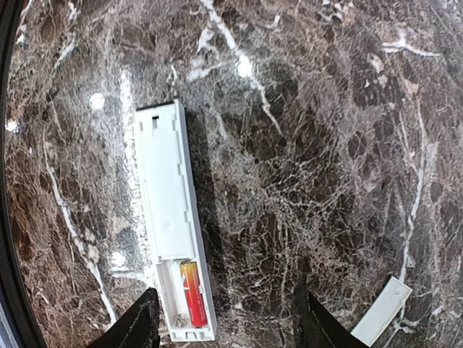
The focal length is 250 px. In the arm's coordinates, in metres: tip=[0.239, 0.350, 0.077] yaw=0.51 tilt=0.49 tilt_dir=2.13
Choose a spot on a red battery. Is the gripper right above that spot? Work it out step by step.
Red battery: at (189, 268)
Going straight down, the gripper lands at: (228, 258)
Error right in the picture ≈ -0.022 m
Error up in the picture ≈ 0.000 m
Picture right, in the arm's axes = (cos(yaw), sin(yaw)) = (cos(0.51), sin(0.51)) = (0.873, 0.488)
Picture up, in the arm's axes = (-sin(yaw), cos(yaw)) = (-0.488, 0.873)
Move = error right × picture right + error up × picture up = -0.022 × (0.873, 0.488) + 0.000 × (-0.488, 0.873) = (-0.019, -0.011) m
New position = tip + move = (0.239, 0.350) + (-0.019, -0.011) = (0.220, 0.339) m
Distance to move = √((-0.019)² + (-0.011)²) = 0.022 m
Lined up (within 0.02 m)? 0.022 ≥ 0.02, so no
